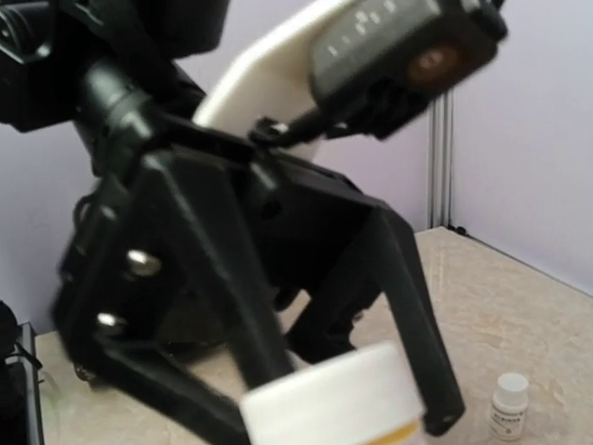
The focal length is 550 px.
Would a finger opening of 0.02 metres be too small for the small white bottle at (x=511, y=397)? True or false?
True
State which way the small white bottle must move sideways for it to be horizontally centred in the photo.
Left
